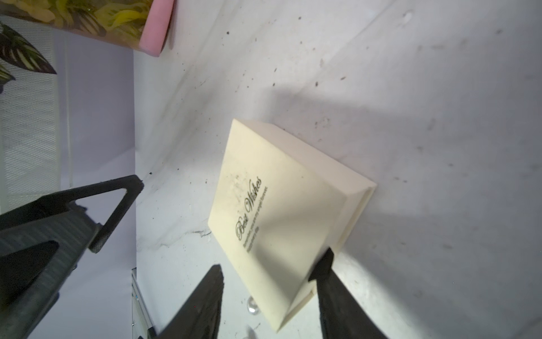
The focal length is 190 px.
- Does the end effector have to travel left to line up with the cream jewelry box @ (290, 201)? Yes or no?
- No
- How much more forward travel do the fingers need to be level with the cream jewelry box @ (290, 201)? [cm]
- 1.0 cm
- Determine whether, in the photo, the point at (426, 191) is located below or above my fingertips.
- Above
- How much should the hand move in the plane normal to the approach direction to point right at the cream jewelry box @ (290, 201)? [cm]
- 1.0 cm right; 3.5 cm up
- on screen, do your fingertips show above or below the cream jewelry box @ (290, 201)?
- Below
